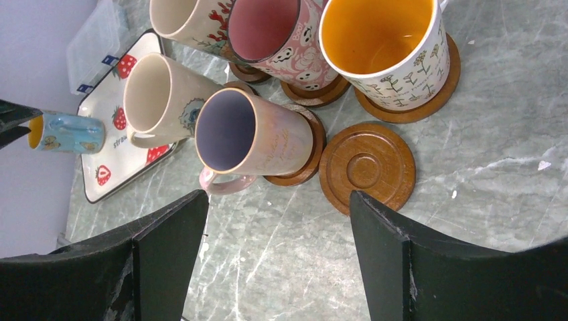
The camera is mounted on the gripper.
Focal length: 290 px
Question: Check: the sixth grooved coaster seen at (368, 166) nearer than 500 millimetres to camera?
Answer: yes

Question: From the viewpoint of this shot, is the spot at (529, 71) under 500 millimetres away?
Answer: yes

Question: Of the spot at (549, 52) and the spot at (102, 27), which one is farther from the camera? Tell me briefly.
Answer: My answer is the spot at (102, 27).

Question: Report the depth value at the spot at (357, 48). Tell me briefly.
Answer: That's 282 millimetres.

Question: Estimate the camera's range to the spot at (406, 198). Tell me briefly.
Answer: It's 303 millimetres away.

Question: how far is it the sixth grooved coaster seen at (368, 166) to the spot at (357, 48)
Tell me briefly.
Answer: They're about 128 millimetres apart.

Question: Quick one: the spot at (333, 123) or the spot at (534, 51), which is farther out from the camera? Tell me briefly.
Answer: Probably the spot at (333, 123).

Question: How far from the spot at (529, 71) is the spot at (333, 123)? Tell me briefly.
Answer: About 196 millimetres, straight-line.

